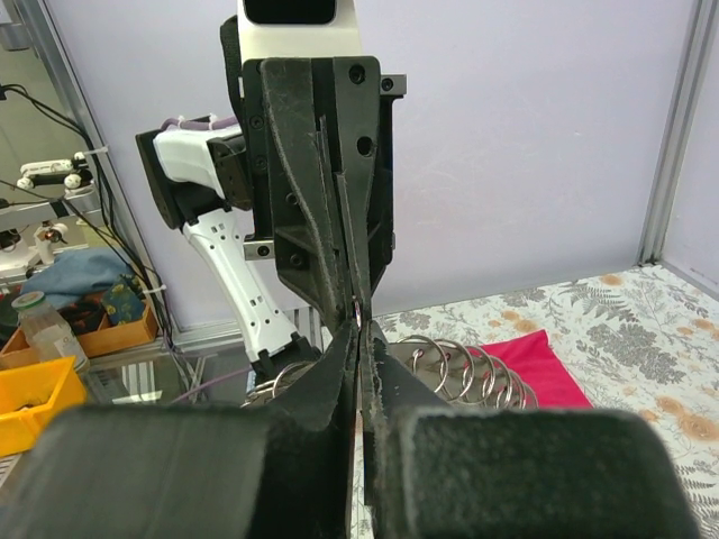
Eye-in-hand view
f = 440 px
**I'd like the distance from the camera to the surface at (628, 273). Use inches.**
Roughly 35in

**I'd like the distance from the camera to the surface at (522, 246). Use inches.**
Roughly 36in

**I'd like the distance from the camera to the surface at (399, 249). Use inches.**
Roughly 35in

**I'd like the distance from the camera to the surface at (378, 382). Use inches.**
Roughly 4in

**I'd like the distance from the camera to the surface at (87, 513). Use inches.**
Roughly 1in

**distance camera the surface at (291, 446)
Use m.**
Roughly 0.04m

